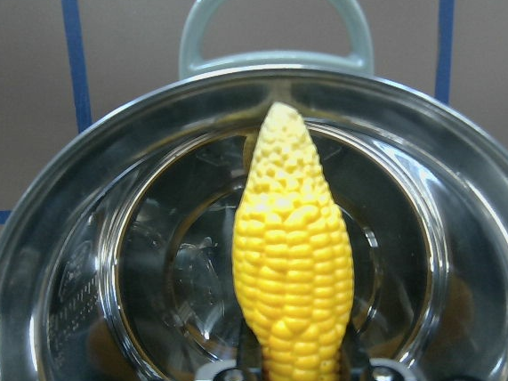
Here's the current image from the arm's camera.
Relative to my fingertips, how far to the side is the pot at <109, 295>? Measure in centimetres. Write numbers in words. ten centimetres left
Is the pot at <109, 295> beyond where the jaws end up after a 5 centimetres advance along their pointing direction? yes
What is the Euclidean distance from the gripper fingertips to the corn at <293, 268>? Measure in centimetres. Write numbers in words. five centimetres
